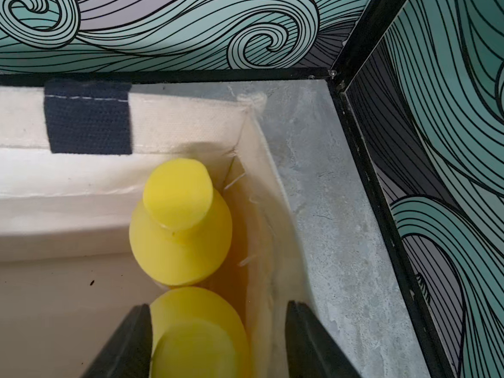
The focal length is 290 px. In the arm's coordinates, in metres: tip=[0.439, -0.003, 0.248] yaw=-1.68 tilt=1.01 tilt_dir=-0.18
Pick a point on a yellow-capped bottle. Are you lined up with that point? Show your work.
Yellow-capped bottle: pixel (182, 220)
Where the gripper would land if lowered straight down: (187, 334)
Gap right in the image ≈ -0.013 m
Gap up in the image ≈ 0.034 m
Image right, in the arm's axes = (cos(yaw), sin(yaw)) = (cos(-1.68), sin(-1.68)) = (-0.109, -0.994)
Image up, in the arm's axes = (-sin(yaw), cos(yaw)) = (0.994, -0.109)
Move = gap right × image right + gap up × image up = -0.013 × (-0.109, -0.994) + 0.034 × (0.994, -0.109) = (0.035, 0.009) m
New position = tip + move = (0.439, -0.003) + (0.035, 0.009) = (0.474, 0.006) m
Length of the move = √(0.035² + 0.009²) = 0.036 m
Lined up (within 0.02 m)? 0.036 ≥ 0.02, so no
